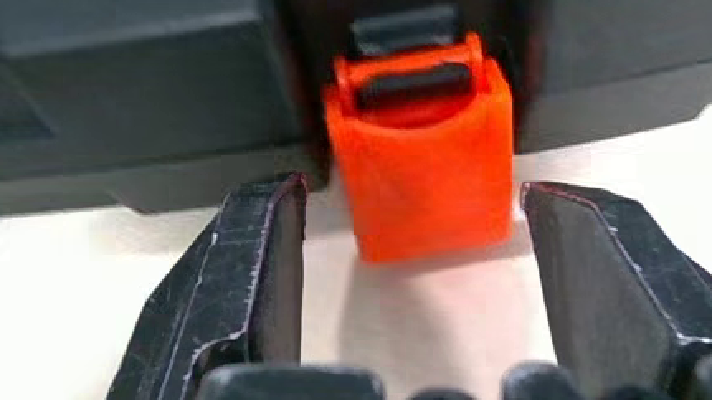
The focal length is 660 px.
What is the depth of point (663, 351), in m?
0.07
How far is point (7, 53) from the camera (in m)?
0.08
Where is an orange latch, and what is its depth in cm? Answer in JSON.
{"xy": [418, 119], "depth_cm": 9.9}
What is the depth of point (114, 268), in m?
0.13
